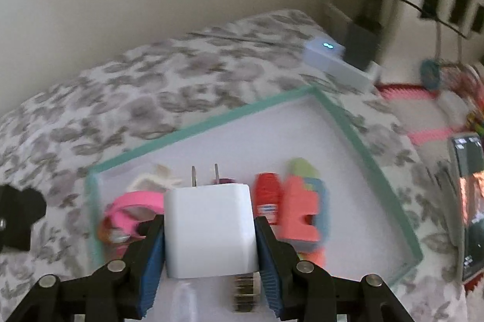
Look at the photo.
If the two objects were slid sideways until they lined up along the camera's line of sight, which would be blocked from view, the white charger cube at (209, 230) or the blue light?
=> the blue light
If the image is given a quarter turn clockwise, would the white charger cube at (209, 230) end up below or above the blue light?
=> above
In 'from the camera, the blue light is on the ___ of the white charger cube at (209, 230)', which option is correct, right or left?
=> right
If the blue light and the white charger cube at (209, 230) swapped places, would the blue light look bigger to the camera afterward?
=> yes
